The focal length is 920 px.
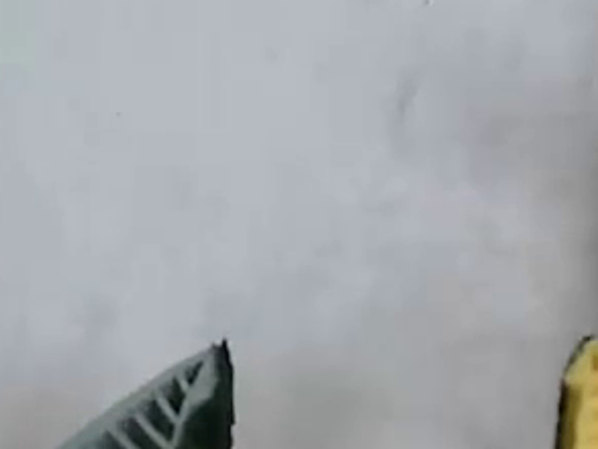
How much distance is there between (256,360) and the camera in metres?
0.196

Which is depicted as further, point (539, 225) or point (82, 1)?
point (82, 1)

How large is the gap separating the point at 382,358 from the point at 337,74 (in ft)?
0.247

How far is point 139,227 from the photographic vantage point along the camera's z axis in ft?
0.707

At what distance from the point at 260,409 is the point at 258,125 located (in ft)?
0.233

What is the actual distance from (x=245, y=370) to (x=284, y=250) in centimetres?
2.9

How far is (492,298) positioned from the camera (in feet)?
0.638

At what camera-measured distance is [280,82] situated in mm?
230

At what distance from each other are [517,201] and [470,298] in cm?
2.6

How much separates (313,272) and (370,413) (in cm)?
3.4

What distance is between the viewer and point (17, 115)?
0.237 m

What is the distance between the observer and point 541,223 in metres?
0.201

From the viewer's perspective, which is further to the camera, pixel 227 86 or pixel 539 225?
pixel 227 86

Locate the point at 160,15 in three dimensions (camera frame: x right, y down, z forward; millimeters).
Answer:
(-37, -56, 247)

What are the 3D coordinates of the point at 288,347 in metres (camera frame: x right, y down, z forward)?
(-0.002, 0.026, 0.196)

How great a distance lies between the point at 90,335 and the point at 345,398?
0.058m

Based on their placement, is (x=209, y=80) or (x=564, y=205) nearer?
(x=564, y=205)

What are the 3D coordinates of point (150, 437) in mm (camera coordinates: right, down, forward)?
(-17, 24, 106)

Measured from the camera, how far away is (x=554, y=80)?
0.717ft

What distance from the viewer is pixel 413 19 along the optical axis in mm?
233

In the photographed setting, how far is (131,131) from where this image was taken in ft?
0.752
